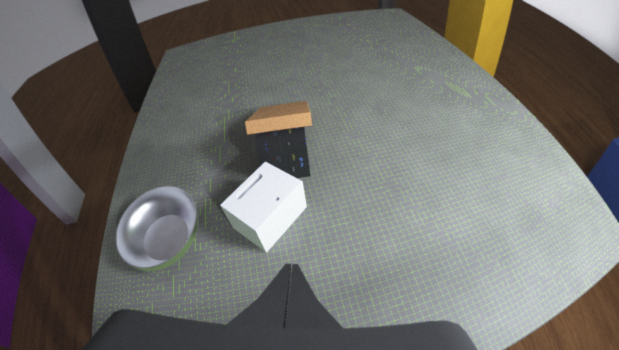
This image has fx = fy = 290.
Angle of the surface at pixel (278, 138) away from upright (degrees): 90 degrees
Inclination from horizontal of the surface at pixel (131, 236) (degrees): 43 degrees
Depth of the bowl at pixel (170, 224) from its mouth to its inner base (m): 0.038m
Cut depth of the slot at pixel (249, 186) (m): 0.007m
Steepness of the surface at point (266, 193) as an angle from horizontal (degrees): 0 degrees
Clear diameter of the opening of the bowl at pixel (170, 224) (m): 0.141m
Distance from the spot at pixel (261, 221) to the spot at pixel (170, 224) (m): 0.183m
